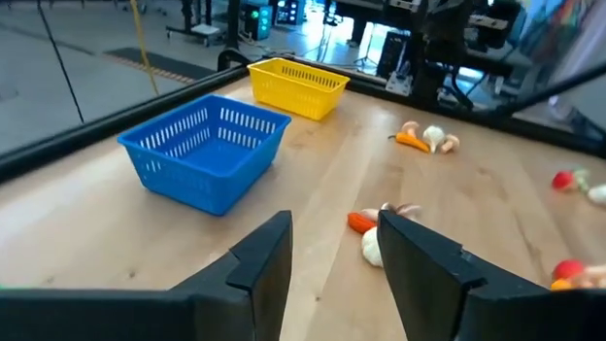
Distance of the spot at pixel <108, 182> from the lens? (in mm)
approximately 311mm
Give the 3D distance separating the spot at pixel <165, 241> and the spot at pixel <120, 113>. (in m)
approximately 0.223m
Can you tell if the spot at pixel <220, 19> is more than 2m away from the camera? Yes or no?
yes
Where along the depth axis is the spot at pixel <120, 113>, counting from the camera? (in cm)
approximately 39.9cm
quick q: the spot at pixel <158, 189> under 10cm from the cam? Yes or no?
no
